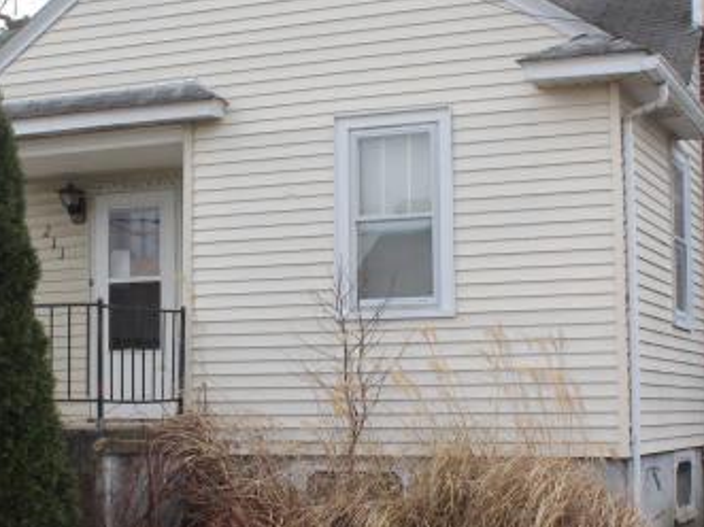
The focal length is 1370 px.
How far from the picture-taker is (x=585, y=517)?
867 centimetres

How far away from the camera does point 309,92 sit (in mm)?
11067

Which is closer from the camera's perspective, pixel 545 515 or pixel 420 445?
pixel 545 515

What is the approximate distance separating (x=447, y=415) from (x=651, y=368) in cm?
168

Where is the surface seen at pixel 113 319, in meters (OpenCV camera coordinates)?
(-2.15, 0.51, 12.19)

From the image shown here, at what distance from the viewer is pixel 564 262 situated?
10186 millimetres

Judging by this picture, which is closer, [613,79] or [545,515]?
[545,515]

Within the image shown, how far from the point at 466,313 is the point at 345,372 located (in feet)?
3.61

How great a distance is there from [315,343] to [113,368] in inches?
87.4

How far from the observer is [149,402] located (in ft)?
36.1

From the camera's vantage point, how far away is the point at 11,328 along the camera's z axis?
9093mm

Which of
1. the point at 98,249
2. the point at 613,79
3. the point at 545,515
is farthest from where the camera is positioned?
the point at 98,249

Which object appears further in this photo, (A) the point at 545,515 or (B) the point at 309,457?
(B) the point at 309,457

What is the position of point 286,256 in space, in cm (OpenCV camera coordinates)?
(-53, -6, 1095)

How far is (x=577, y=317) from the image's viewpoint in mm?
10112

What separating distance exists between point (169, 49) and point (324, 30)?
56.9 inches

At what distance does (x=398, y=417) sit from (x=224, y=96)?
3040mm

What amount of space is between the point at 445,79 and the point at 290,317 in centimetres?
222

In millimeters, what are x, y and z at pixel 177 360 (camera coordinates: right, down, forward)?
(-1457, 809, 11341)

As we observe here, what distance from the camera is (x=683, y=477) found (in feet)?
39.8

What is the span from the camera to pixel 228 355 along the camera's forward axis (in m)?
11.0

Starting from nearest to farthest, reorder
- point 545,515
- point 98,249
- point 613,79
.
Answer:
point 545,515, point 613,79, point 98,249

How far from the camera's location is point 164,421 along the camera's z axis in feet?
33.5
